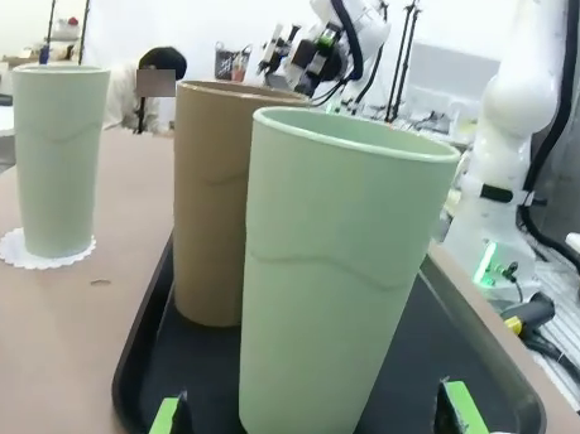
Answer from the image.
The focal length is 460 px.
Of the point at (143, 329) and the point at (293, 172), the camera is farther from the point at (143, 329).
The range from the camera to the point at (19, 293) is 0.303 m.
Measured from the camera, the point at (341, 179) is 0.143 m away.
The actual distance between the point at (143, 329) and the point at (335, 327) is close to 0.152 m.
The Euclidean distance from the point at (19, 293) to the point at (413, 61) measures 2.167 m.
